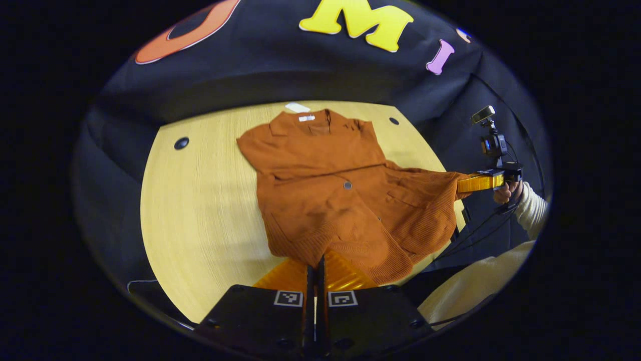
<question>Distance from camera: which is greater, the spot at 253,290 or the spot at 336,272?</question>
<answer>The spot at 336,272.</answer>
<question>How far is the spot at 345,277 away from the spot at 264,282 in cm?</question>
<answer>5.3 cm.</answer>
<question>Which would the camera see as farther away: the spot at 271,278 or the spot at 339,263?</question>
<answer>The spot at 339,263.</answer>
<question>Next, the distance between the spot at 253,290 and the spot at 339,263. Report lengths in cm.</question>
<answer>6.7 cm.</answer>
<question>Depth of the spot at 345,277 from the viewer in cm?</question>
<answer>8.6 cm.</answer>
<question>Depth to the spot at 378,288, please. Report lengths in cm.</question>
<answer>6.4 cm.</answer>
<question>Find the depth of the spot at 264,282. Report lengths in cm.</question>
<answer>7.9 cm.</answer>
